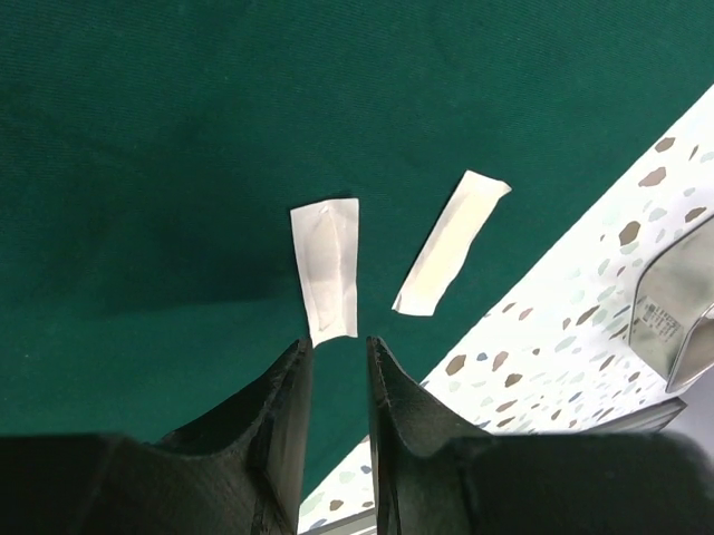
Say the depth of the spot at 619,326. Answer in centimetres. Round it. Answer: approximately 34cm
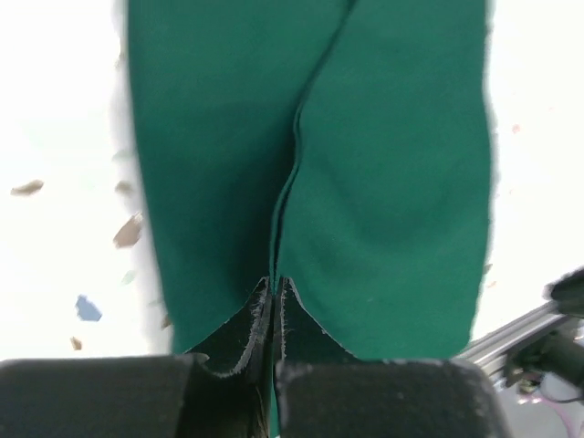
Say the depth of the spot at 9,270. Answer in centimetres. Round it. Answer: approximately 19cm
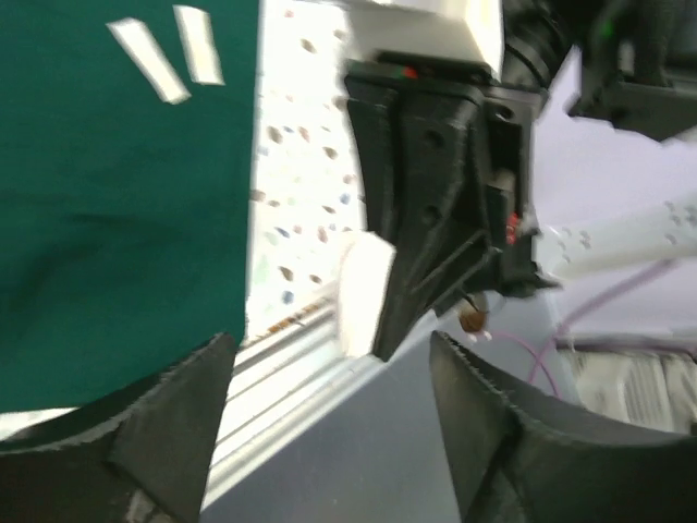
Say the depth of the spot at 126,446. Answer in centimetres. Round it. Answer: approximately 8cm
